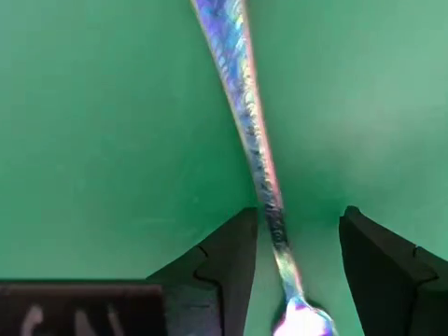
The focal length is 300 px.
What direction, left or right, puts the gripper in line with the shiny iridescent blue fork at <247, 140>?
Left

